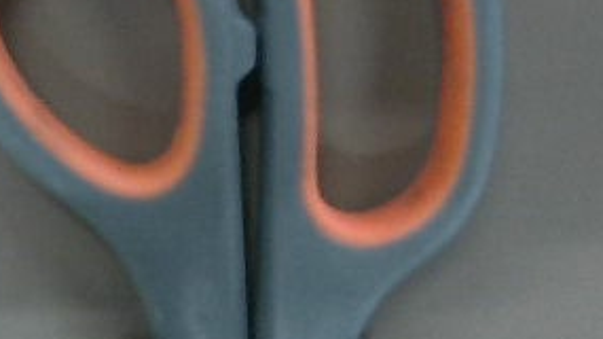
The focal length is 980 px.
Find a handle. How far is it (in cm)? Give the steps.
Position in the image: (333, 261)
Endpoints: (264, 119), (499, 109)
Span in pixels = sqrt((499 - 264)**2 + (119 - 109)**2) = 235 px
Real span ~ 3.6 cm
Distance from the camera = focal length * real span / span in pixels = 980 * 3.6 / 235 = 15.0 cm
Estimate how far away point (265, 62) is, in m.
0.141
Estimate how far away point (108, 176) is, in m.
0.139
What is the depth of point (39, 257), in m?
0.147
